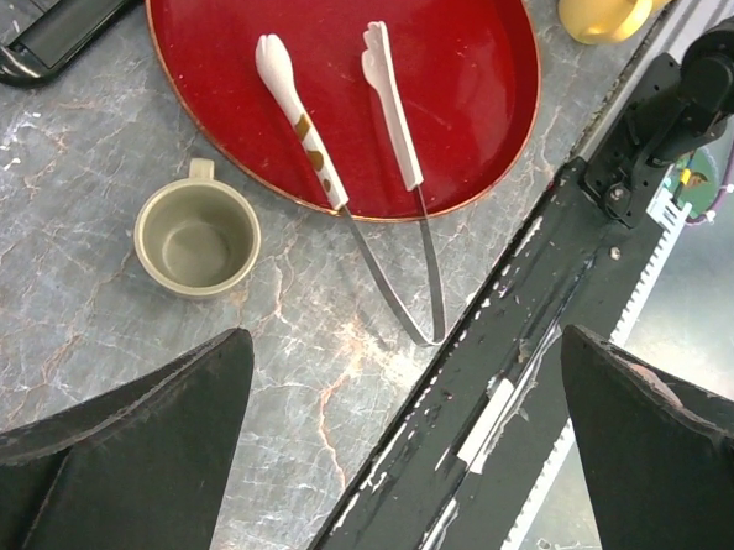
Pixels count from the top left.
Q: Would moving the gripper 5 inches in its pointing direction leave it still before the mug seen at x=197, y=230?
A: Yes.
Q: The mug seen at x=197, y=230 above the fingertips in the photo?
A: Yes.
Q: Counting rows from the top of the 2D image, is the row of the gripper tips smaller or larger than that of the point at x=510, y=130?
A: Larger.
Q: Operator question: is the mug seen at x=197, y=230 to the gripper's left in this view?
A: Yes.
